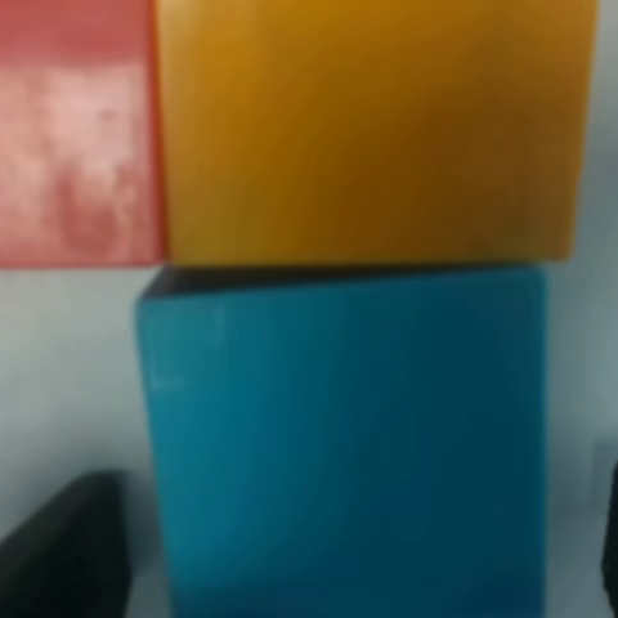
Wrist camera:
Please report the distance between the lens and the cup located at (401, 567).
The camera can't see the cup from here.

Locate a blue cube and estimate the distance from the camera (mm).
(348, 438), 92 mm

